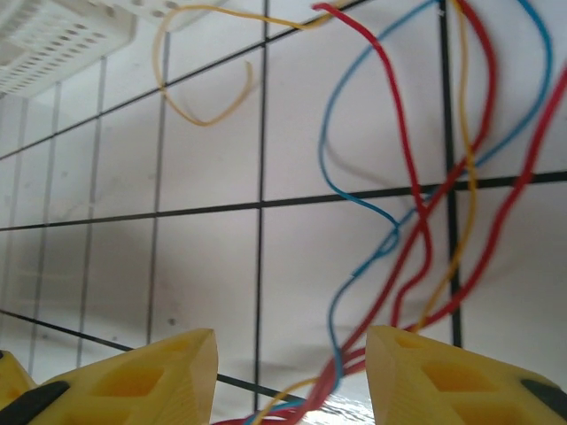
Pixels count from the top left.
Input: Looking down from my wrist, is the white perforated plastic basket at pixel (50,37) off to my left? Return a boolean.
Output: true
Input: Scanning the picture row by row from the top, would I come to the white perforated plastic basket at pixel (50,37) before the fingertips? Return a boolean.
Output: true
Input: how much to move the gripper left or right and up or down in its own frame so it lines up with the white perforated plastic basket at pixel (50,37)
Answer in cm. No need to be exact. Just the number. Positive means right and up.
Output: -20, 8
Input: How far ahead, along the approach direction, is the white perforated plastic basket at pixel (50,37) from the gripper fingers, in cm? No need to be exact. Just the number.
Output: 26
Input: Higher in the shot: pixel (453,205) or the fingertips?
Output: pixel (453,205)
